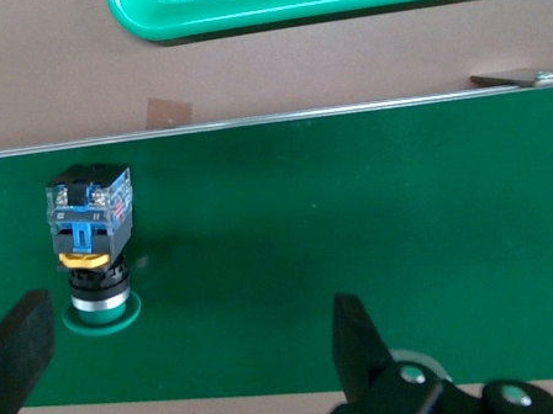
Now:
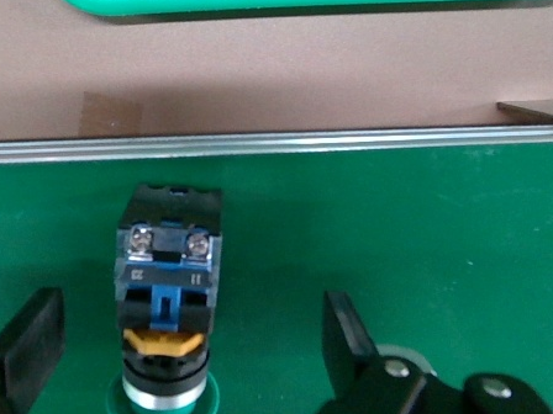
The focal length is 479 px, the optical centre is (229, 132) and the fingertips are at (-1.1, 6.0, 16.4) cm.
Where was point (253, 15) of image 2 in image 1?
[268, 28]
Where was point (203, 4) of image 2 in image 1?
[227, 24]
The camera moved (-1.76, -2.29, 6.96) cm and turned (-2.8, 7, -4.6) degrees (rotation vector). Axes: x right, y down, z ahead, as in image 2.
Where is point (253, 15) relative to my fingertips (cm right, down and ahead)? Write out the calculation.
Match in image 1: (268, 28)
Lens distortion: small
With the camera's turn undone = (268, 28) rotated by (2.8, -7, 4.6) degrees = (219, 5)
Parallax in x = 219 − 253 = -34 px
Pixels from centre = 219 − 229 = -10 px
Depth = (focal length × move right − pixels from centre × move ahead) / parallax = (479 × (-1.76) − (-10) × 6.96) / (-34) = (-843.04 − (-69.6)) / (-34) = -773.44 / (-34) = 22.7 cm
Right of the camera = (x − centre x) × depth / focal length = (253 − 229) × 22.7 / 479 = 1.1 cm
Down from the camera = (y − centre y) × depth / focal length = (15 − 132) × 22.7 / 479 = -5.5 cm
Offset = (right, down, depth) − fingertips = (1.1, -5.5, 22.7) − (-1.1, 6.0, 16.4) = (2.2, -11.5, 6.3) cm
Would closing now pinch that exact spot? no
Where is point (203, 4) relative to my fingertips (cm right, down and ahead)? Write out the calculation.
Match in image 1: (227, 24)
Lens distortion: small
With the camera's turn undone = (227, 24) rotated by (2.8, -7, 4.6) degrees = (178, -4)
Parallax in x = 178 − 203 = -25 px
Pixels from centre = 178 − 229 = -51 px
Depth = (focal length × move right − pixels from centre × move ahead) / parallax = (479 × (-1.76) − (-51) × 6.96) / (-25) = (-843.04 − (-354.96)) / (-25) = -488.08 / (-25) = 19.5 cm
Right of the camera = (x − centre x) × depth / focal length = (203 − 229) × 19.5 / 479 = -1.1 cm
Down from the camera = (y − centre y) × depth / focal length = (4 − 132) × 19.5 / 479 = -5.2 cm
Offset = (right, down, depth) − fingertips = (-1.1, -5.2, 19.5) − (-1.1, 6.0, 16.4) = (0.0, -11.2, 3.1) cm
Would closing now pinch that exact spot? no
